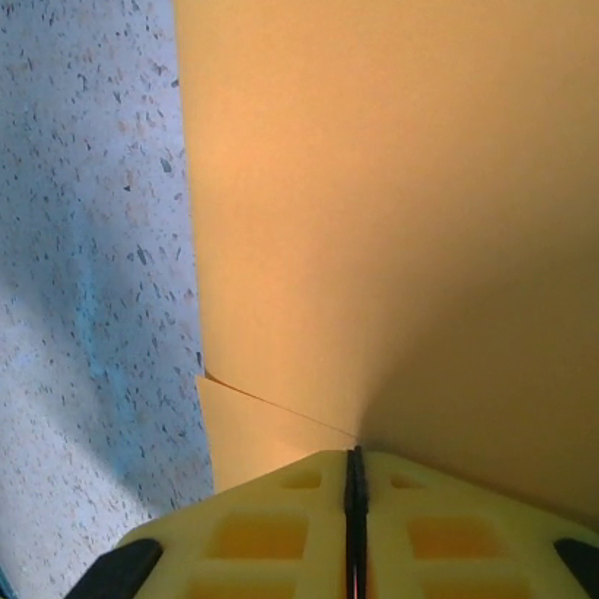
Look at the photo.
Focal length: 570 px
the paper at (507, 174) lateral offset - 1.7 cm to the right
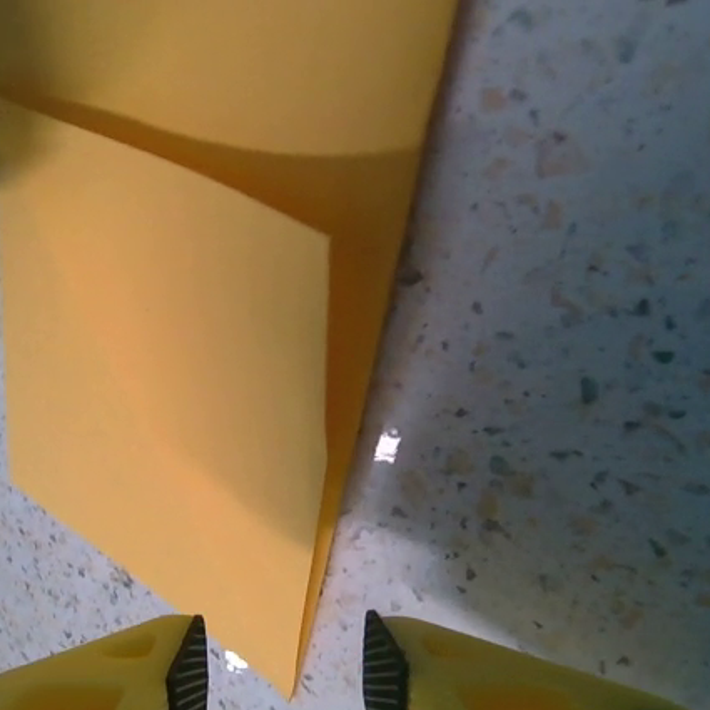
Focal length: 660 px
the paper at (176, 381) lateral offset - 2.0 cm to the left
